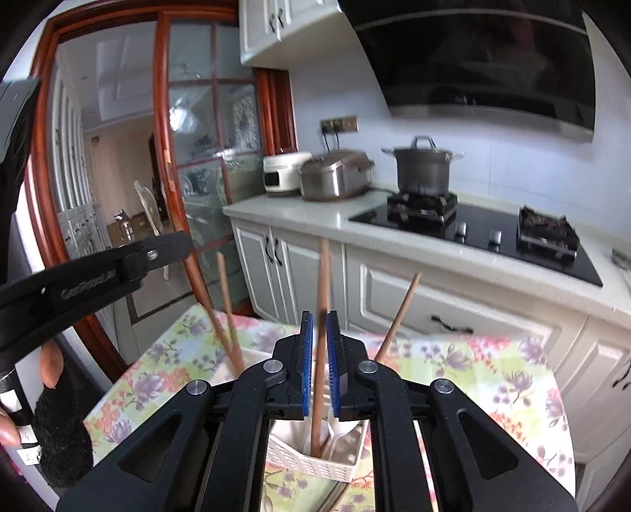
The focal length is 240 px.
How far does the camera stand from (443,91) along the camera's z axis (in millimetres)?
661

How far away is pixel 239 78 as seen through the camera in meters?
1.163

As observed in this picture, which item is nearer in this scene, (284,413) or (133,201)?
(284,413)

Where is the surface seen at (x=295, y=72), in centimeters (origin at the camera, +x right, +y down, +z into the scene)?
(-13.6, -120.9, 122.1)

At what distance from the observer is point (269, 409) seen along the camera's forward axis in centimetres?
6.5

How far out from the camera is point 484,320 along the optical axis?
497mm

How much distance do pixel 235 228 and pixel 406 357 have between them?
1.106 meters

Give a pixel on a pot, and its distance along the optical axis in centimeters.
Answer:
(422, 167), 68.0 centimeters

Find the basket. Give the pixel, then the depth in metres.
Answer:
(311, 466), 0.181 metres

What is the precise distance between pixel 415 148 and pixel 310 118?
2.963ft

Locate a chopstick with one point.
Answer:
(322,315)

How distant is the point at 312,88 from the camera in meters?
1.203

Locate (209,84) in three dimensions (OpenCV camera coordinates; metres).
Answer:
(-0.634, -1.033, 1.050)

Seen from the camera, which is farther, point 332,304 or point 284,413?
point 332,304

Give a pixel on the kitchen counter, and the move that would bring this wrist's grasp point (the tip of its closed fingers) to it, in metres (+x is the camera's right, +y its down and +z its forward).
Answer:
(315, 212), offset (-0.006, -0.215, 0.772)

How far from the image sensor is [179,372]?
36.9 cm

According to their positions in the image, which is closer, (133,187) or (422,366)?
(422,366)

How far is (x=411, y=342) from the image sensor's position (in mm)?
404

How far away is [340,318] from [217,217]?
0.971m

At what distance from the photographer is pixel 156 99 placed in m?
0.843

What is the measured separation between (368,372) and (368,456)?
263 millimetres
